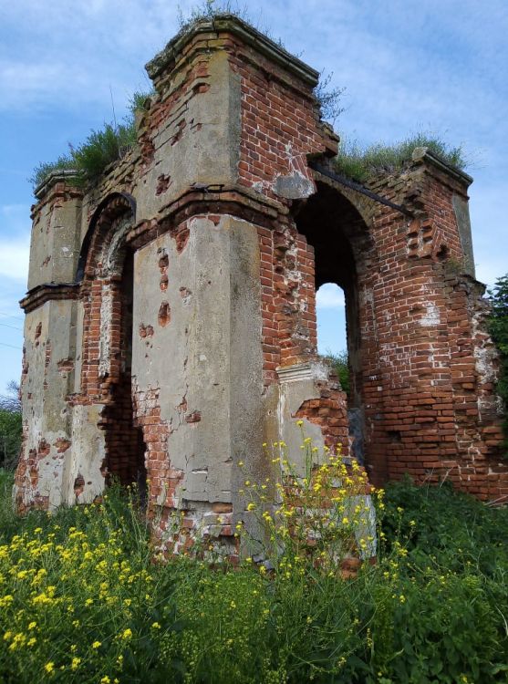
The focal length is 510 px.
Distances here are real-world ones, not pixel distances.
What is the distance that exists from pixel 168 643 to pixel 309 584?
4.49 feet

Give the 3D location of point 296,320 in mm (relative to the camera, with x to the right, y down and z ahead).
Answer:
(439, -219, 5180)

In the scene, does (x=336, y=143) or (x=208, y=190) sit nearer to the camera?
(x=208, y=190)

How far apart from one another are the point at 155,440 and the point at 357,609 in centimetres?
280

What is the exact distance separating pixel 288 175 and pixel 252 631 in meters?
4.42

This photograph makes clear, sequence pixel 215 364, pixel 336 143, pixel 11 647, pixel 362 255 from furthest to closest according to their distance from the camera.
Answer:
pixel 362 255 > pixel 336 143 > pixel 215 364 > pixel 11 647

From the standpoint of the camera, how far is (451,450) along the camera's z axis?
656 centimetres

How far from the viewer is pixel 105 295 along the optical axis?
8.05m

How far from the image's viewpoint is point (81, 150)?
329 inches

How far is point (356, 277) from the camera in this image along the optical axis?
8578 mm

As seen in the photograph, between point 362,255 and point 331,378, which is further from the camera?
point 362,255

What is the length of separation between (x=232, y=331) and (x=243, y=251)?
831mm

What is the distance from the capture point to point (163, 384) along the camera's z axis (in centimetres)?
513

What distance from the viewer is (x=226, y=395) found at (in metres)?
4.51

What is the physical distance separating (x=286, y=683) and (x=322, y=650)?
0.25 metres

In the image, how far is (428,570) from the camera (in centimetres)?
345

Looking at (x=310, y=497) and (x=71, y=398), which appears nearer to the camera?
(x=310, y=497)

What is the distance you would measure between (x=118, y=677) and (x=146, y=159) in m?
5.42

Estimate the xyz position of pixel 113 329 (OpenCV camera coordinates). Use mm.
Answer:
(-2164, -190, 7793)

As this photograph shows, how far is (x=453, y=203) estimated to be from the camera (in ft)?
25.9

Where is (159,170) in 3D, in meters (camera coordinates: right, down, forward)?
(-1.08, -1.96, 5.76)

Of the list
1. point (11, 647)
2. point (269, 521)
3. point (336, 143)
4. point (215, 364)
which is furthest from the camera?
point (336, 143)

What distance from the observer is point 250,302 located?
4.83 meters
